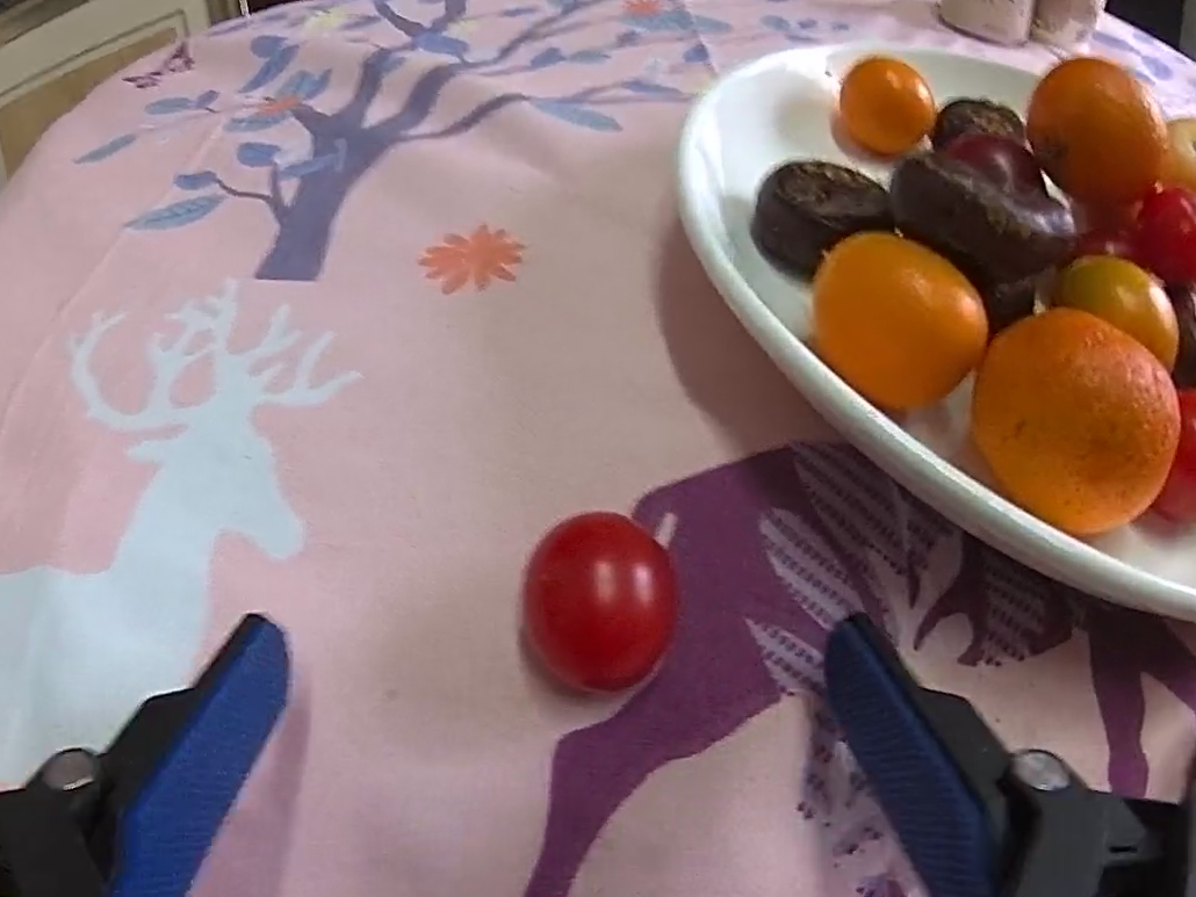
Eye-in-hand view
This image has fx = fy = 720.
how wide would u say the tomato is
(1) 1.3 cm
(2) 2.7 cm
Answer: 2
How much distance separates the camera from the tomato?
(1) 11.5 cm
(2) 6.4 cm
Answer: 1
